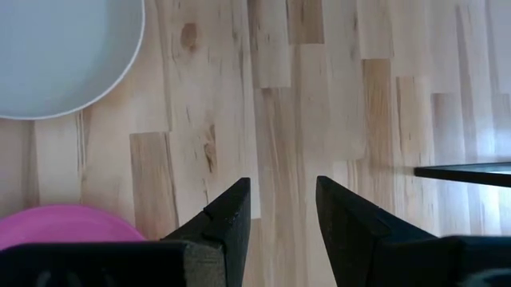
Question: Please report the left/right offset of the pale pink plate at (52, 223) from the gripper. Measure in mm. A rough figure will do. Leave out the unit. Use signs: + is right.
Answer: -208

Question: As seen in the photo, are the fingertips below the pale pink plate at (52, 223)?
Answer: no

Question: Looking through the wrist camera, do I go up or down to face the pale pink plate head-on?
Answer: down

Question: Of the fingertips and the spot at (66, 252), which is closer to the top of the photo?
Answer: the fingertips

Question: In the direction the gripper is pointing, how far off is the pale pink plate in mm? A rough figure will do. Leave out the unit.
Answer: 104

